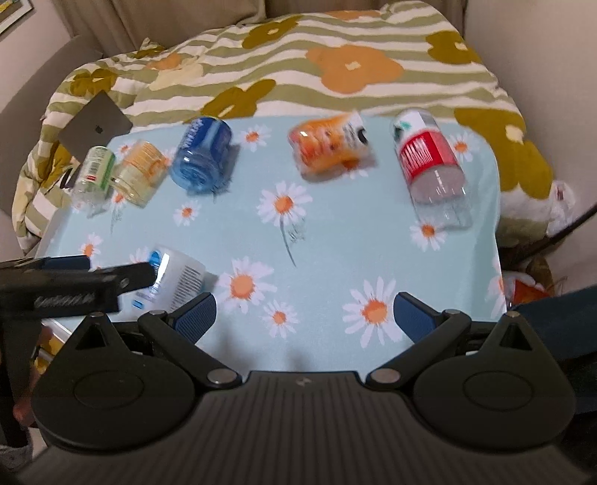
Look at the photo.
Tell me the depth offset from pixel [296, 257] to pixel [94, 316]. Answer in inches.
-8.2 inches
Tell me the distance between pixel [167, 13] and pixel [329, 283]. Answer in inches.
65.6 inches
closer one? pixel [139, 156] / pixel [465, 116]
Pixel [139, 156]
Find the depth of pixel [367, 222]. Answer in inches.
11.2 inches
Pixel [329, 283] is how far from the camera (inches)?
10.4 inches
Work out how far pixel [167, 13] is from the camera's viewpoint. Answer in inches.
41.0 inches
